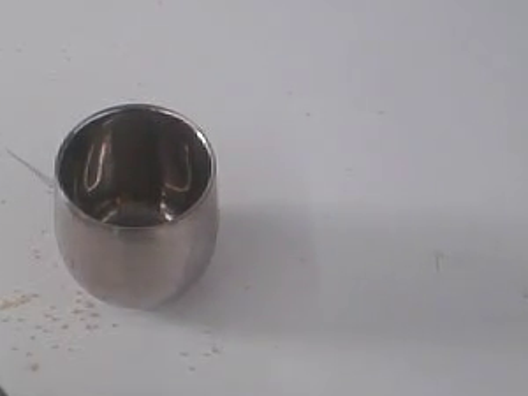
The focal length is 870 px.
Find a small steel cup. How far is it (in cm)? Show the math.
Position in the image: (134, 164)
Edge pixels: (136, 104), (136, 307)
Apparent size = 307 − 104 = 203 px
Real size ≈ 9.1 cm
Depth = focal length × real size / apparent size = 870 × 9.1 / 203 = 39.0 cm
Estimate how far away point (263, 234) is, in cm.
43.6
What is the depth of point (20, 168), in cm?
46.4
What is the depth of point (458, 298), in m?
0.413
